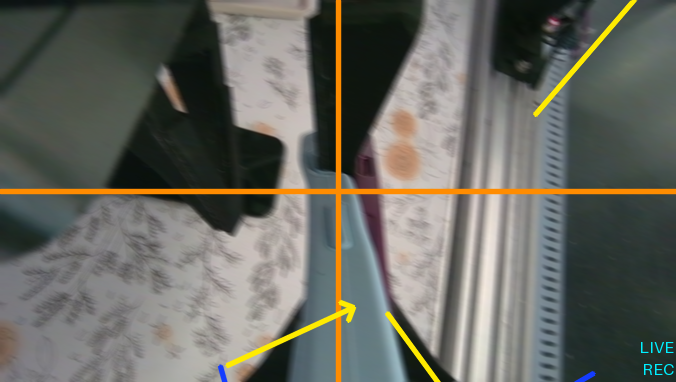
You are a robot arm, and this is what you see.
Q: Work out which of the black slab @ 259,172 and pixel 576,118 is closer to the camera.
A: The black slab @ 259,172.
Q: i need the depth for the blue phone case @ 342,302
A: Roughly 2 in.
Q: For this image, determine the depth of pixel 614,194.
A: Roughly 17 in.
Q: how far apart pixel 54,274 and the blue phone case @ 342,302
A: Roughly 11 in.
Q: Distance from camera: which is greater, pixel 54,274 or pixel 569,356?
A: Pixel 569,356.
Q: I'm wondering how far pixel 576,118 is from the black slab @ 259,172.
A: Roughly 16 in.
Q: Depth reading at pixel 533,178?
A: Roughly 15 in.
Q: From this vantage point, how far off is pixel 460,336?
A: Roughly 13 in.
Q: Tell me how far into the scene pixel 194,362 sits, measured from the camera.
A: Roughly 10 in.
